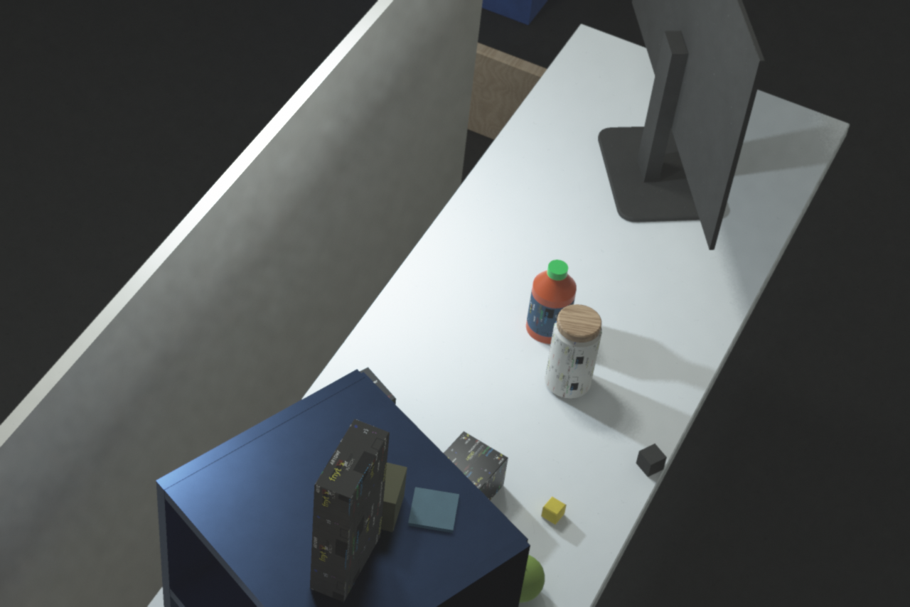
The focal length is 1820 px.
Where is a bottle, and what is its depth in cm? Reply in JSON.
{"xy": [549, 300], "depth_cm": 266.4}
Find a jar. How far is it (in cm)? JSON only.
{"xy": [573, 351], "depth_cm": 257.9}
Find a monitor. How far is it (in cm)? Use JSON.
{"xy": [698, 111], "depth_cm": 274.3}
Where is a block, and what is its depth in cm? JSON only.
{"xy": [651, 460], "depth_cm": 256.0}
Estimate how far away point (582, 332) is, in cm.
256.4
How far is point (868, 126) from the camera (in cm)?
455.2
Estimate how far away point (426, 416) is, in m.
2.616
